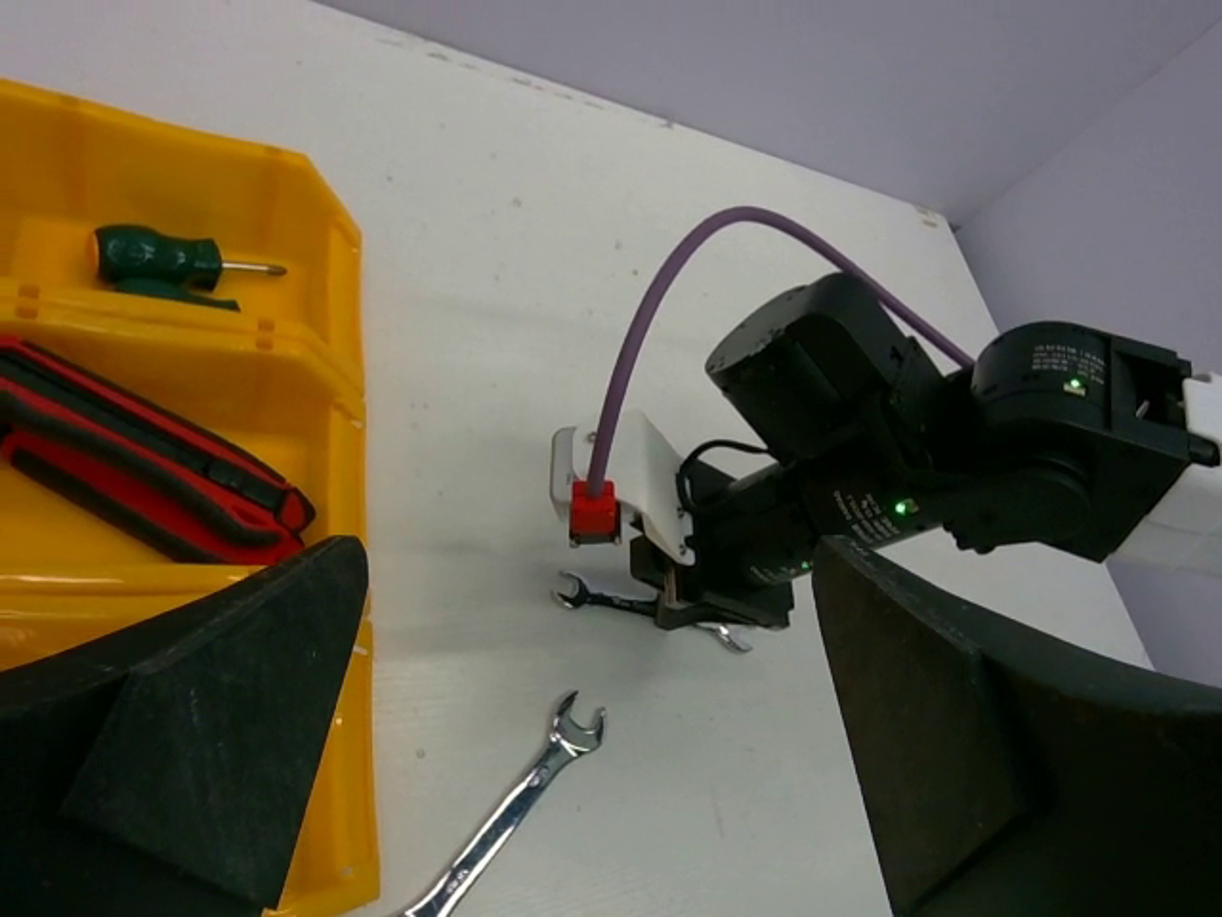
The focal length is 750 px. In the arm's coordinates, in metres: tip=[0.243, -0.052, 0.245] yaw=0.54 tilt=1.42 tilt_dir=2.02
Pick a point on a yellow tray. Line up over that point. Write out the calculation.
Yellow tray: at (270, 377)
Where the gripper would land: (327, 740)
Gap right in the picture ≈ -0.064 m
Gap up in the picture ≈ 0.149 m
Picture right, in the arm's axes = (cos(yaw), sin(yaw)) = (cos(0.54), sin(0.54)) = (0.858, 0.514)
Picture up, in the arm's axes = (-sin(yaw), cos(yaw)) = (-0.514, 0.858)
Move = gap right × picture right + gap up × picture up = -0.064 × (0.858, 0.514) + 0.149 × (-0.514, 0.858) = (-0.131, 0.095) m
New position = tip + move = (0.243, -0.052) + (-0.131, 0.095) = (0.112, 0.043) m
Length of the move = √((-0.131)² + 0.095²) = 0.162 m
Lined up to begin with (within 0.02 m)? 0.162 ≥ 0.02, so no
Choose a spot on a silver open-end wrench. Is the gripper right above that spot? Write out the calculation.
Silver open-end wrench: at (569, 740)
Where the gripper would land: (327, 740)
Gap right in the picture ≈ 0.127 m
Gap up in the picture ≈ 0.009 m
Picture right, in the arm's axes = (cos(yaw), sin(yaw)) = (cos(0.54), sin(0.54)) = (0.858, 0.514)
Picture up, in the arm's axes = (-sin(yaw), cos(yaw)) = (-0.514, 0.858)
Move = gap right × picture right + gap up × picture up = 0.127 × (0.858, 0.514) + 0.009 × (-0.514, 0.858) = (0.104, 0.073) m
New position = tip + move = (0.243, -0.052) + (0.104, 0.073) = (0.347, 0.021) m
Length of the move = √(0.104² + 0.073²) = 0.127 m
Lined up (within 0.02 m)? 0.127 ≥ 0.02, so no
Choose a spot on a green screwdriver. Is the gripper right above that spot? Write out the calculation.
Green screwdriver: at (134, 253)
Where the gripper would land: (327, 740)
Gap right in the picture ≈ -0.138 m
Gap up in the picture ≈ 0.217 m
Picture right, in the arm's axes = (cos(yaw), sin(yaw)) = (cos(0.54), sin(0.54)) = (0.858, 0.514)
Picture up, in the arm's axes = (-sin(yaw), cos(yaw)) = (-0.514, 0.858)
Move = gap right × picture right + gap up × picture up = -0.138 × (0.858, 0.514) + 0.217 × (-0.514, 0.858) = (-0.230, 0.115) m
New position = tip + move = (0.243, -0.052) + (-0.230, 0.115) = (0.013, 0.063) m
Length of the move = √((-0.230)² + 0.115²) = 0.257 m
Lined up (within 0.02 m)? 0.257 ≥ 0.02, so no
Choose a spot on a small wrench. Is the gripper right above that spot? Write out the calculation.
Small wrench: at (621, 602)
Where the gripper would land: (327, 740)
Gap right in the picture ≈ 0.158 m
Gap up in the picture ≈ 0.092 m
Picture right, in the arm's axes = (cos(yaw), sin(yaw)) = (cos(0.54), sin(0.54)) = (0.858, 0.514)
Picture up, in the arm's axes = (-sin(yaw), cos(yaw)) = (-0.514, 0.858)
Move = gap right × picture right + gap up × picture up = 0.158 × (0.858, 0.514) + 0.092 × (-0.514, 0.858) = (0.088, 0.160) m
New position = tip + move = (0.243, -0.052) + (0.088, 0.160) = (0.331, 0.108) m
Length of the move = √(0.088² + 0.160²) = 0.183 m
Lined up (within 0.02 m)? 0.183 ≥ 0.02, so no
